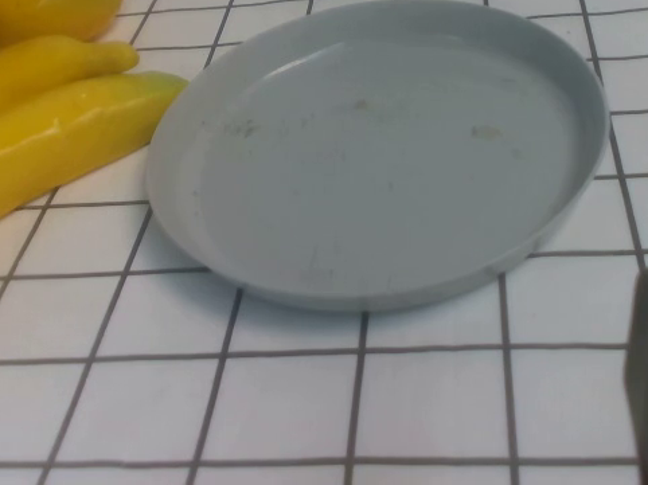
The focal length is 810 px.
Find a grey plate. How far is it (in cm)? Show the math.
Pixel: (377, 156)
Edges: (149, 155), (601, 155)
Apparent size = 601 - 149 = 452 px
Real size: about 18.2 cm
Distance from the camera = focal length * real size / apparent size = 810 * 18.2 / 452 = 32.6 cm
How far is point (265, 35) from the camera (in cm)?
38.8
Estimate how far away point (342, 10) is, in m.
0.396
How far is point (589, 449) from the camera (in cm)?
23.7
